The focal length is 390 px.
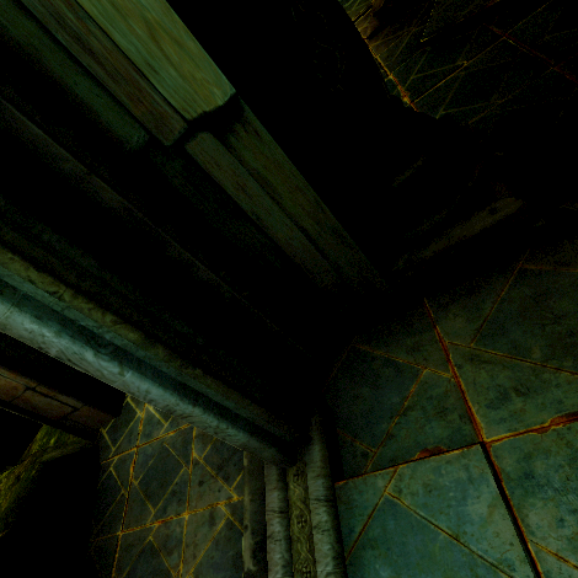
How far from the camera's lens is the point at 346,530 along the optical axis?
6.71ft

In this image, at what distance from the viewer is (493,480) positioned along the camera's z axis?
1.83m

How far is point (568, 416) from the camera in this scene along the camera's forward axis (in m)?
1.86

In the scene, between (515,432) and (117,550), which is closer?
(515,432)

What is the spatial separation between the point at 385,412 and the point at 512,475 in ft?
2.35

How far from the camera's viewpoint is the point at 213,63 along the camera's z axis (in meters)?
1.63

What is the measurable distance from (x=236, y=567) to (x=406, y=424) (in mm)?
1834

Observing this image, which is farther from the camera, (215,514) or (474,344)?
(215,514)

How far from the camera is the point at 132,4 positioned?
1.48 meters

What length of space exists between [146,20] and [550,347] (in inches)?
90.8

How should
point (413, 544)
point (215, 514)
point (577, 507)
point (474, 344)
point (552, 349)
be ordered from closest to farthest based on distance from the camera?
point (577, 507) → point (413, 544) → point (552, 349) → point (474, 344) → point (215, 514)

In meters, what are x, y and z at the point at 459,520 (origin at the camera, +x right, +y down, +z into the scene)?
(0.78, 1.07, 1.80)

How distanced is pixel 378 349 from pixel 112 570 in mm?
3486

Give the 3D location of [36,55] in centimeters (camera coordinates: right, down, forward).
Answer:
(-100, -91, 154)

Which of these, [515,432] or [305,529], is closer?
[515,432]

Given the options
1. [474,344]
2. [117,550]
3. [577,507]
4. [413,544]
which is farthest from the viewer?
[117,550]

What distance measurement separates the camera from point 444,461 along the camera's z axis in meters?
1.99

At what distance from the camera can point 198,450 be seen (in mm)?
3843

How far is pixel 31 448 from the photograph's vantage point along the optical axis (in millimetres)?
7998

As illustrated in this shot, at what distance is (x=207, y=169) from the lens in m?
1.92

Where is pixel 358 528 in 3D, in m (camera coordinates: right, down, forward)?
(0.36, 1.27, 2.02)

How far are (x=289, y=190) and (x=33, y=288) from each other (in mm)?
1251

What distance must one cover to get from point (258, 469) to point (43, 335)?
1.99 m
